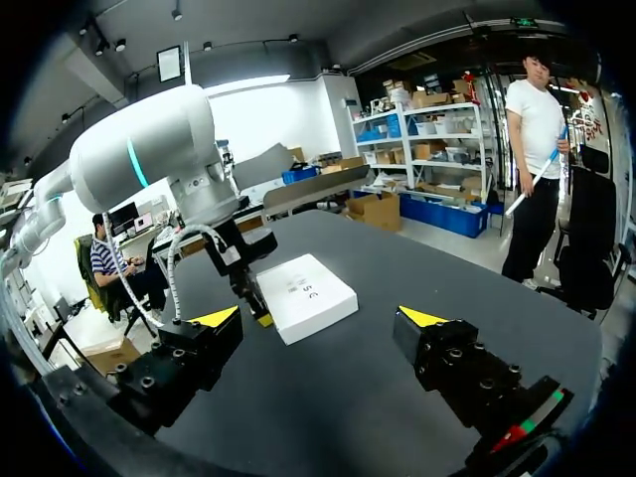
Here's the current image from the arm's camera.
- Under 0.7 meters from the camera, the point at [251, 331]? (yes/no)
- Yes
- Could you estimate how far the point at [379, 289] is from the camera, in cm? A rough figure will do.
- It's about 39 centimeters away.
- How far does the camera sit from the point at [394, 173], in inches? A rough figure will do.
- The point at [394, 173] sits about 135 inches away.
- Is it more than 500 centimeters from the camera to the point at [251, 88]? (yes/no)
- No
